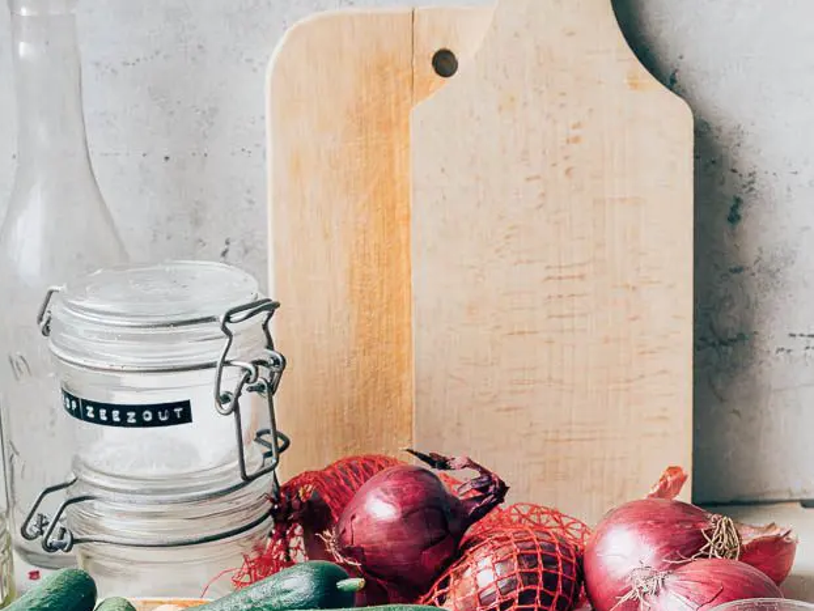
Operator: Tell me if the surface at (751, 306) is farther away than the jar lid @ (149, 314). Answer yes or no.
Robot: yes
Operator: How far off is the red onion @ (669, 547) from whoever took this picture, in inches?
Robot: The camera is 38.5 inches from the red onion @ (669, 547).
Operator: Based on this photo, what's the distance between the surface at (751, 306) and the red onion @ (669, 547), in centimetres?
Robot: Roughly 22.8 centimetres.
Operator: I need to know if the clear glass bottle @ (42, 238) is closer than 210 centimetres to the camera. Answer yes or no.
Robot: yes
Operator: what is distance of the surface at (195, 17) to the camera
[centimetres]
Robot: The camera is 110.9 centimetres from the surface at (195, 17).
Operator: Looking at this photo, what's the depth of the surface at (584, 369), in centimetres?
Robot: Roughly 112.3 centimetres.
